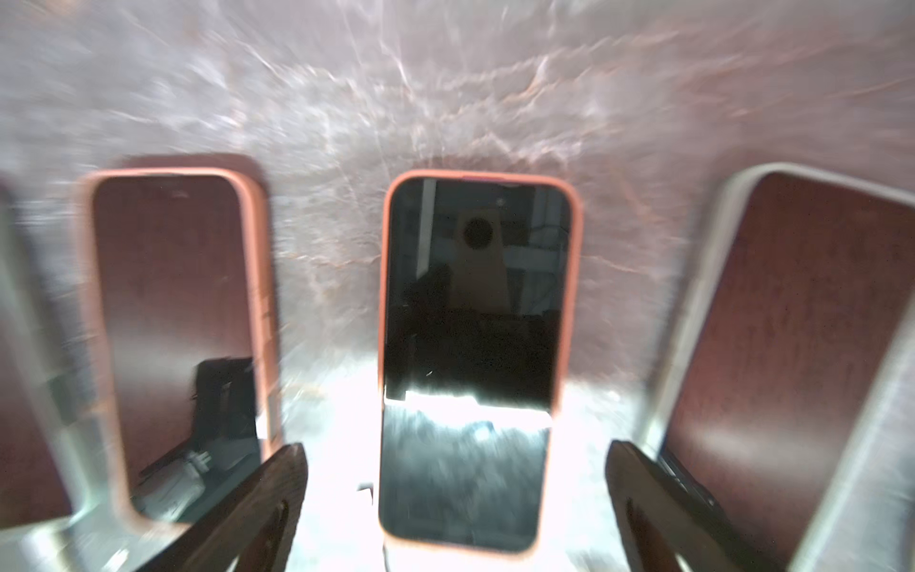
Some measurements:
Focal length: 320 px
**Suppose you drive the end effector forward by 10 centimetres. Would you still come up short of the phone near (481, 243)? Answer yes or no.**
No

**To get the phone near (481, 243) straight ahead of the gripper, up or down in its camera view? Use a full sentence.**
In the camera picture, the jaws need to travel toward the phone near (481, 243) by going up.

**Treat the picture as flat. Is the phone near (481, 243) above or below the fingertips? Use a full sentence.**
The phone near (481, 243) appears above the fingertips in the picture.

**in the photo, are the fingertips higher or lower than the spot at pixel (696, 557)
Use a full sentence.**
The fingertips are higher in the photo.

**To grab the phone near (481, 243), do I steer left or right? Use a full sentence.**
For alignment with the phone near (481, 243), the direction of travel is right.

